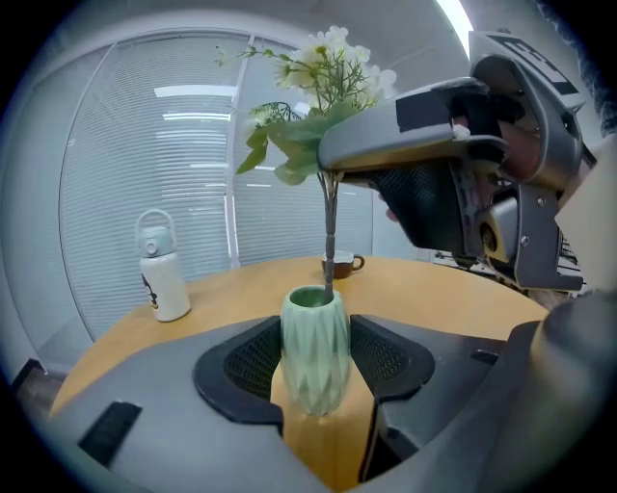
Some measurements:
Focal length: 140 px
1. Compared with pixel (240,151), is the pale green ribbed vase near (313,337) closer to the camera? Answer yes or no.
yes
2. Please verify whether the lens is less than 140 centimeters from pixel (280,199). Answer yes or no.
yes
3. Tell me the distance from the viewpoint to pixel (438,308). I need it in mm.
approximately 228 millimeters
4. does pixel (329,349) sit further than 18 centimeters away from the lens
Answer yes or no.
no
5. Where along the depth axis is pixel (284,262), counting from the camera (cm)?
approximately 63.7 centimeters
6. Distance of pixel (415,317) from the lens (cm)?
approximately 22.0 centimeters
